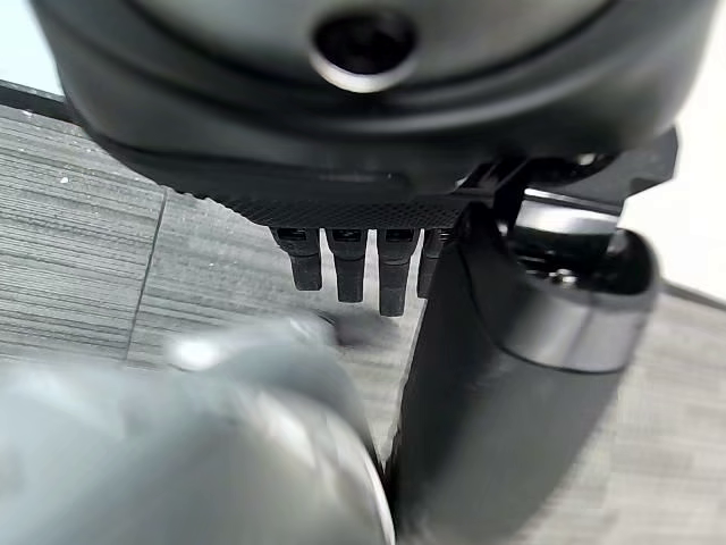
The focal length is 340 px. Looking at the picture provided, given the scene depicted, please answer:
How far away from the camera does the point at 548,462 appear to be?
63mm

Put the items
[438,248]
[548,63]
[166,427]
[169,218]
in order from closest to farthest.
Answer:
1. [548,63]
2. [166,427]
3. [438,248]
4. [169,218]

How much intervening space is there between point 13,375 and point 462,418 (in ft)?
0.477

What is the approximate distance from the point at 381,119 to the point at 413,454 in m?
0.065

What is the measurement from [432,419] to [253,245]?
506mm

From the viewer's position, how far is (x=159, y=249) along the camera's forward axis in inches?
19.83

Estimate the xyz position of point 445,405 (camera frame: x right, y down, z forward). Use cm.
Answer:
(1.2, 2.2, 6.4)

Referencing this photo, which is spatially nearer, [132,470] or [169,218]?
[132,470]

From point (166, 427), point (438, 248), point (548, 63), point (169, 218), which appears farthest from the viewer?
point (169, 218)

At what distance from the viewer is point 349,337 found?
54.2 centimetres

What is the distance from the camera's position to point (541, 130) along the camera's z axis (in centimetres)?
4.9

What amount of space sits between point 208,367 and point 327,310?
0.427 metres

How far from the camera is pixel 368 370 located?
21.35 inches

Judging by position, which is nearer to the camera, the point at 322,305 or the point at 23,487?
the point at 23,487

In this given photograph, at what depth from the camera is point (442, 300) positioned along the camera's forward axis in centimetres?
6.3

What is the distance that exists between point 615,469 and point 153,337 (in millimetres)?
826

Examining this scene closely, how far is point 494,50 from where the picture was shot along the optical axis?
42 mm

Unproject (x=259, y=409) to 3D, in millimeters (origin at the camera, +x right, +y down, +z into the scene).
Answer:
(-33, 35, 96)

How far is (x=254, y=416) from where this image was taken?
0.309 feet

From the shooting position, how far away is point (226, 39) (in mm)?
41

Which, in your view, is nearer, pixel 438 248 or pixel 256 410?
pixel 256 410

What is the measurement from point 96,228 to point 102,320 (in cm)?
13.1

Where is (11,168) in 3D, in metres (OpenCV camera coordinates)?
(-0.517, -0.164, 0.474)
